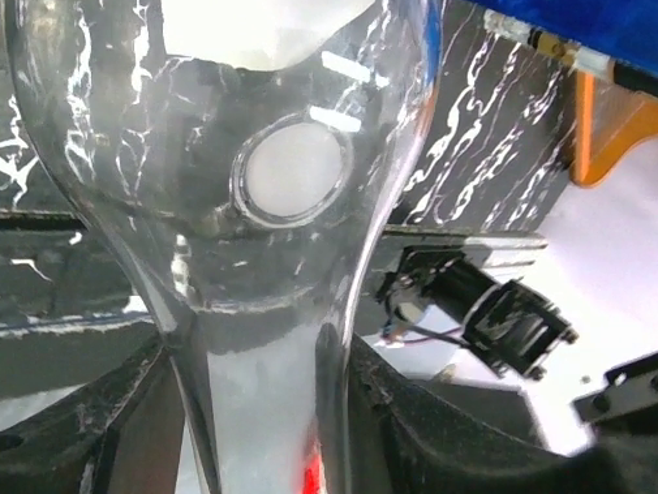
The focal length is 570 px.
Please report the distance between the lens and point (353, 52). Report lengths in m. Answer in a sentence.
Looking through the camera, point (353, 52) is about 0.099 m away.
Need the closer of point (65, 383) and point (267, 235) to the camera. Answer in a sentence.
Of point (65, 383) and point (267, 235), the camera is closer to point (267, 235).
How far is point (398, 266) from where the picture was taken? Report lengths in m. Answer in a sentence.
Point (398, 266) is at a depth of 0.579 m.
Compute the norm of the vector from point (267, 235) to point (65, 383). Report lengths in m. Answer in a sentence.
The distance of point (267, 235) from point (65, 383) is about 0.298 m.
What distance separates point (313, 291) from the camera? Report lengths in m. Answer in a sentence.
Looking through the camera, point (313, 291) is about 0.111 m away.
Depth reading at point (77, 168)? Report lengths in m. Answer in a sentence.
Point (77, 168) appears at a camera distance of 0.094 m.
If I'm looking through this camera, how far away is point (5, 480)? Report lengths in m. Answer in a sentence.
Looking through the camera, point (5, 480) is about 0.036 m away.
